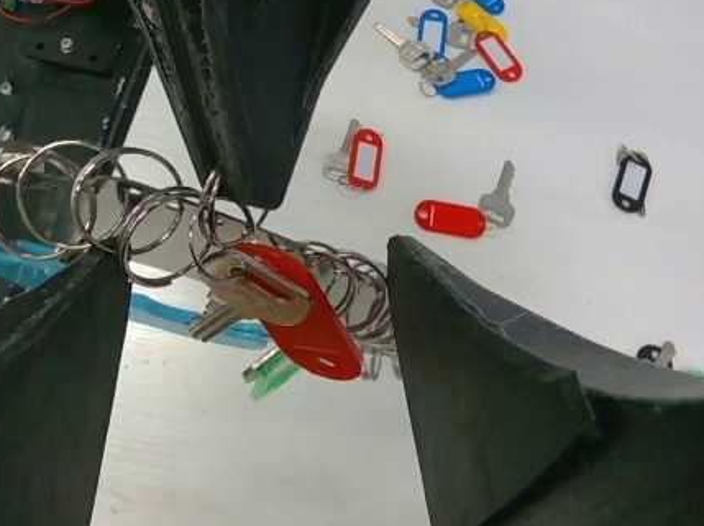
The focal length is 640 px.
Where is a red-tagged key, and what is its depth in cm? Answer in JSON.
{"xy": [437, 215], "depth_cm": 43.2}
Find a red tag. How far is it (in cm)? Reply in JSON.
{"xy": [368, 145], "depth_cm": 45.5}
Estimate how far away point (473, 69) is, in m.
0.491
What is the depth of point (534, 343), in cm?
8.5
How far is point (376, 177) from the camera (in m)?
0.442
